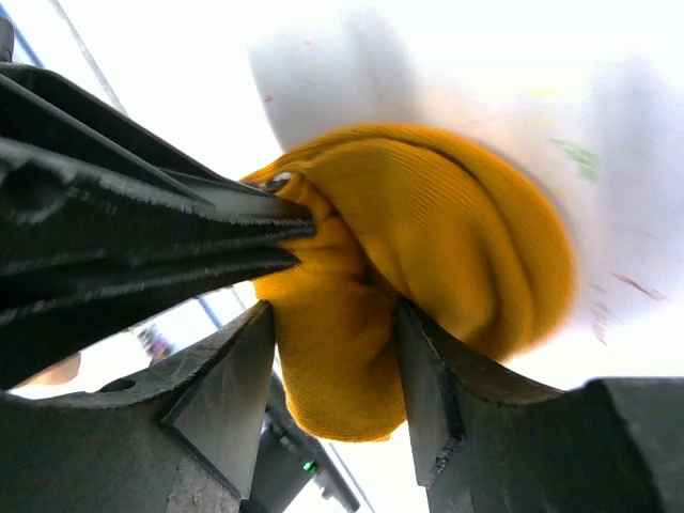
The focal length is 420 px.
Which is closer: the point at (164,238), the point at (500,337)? The point at (164,238).
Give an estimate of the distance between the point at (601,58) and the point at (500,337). 6.9cm.
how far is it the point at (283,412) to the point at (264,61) 31.3cm.
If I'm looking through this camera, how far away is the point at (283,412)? 36.7cm.
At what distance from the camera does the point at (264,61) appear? 12.5cm.
